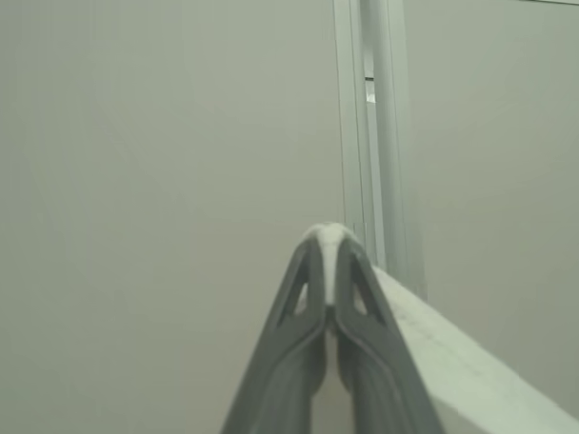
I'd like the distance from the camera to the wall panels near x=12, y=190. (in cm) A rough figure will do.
41 cm
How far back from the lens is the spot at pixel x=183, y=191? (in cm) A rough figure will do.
43 cm
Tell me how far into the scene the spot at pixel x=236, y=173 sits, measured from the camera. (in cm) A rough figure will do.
44 cm
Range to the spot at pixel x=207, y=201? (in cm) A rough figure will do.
43 cm
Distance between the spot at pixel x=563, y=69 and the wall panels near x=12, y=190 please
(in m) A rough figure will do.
0.57 m
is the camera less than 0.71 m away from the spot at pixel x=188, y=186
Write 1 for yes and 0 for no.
1
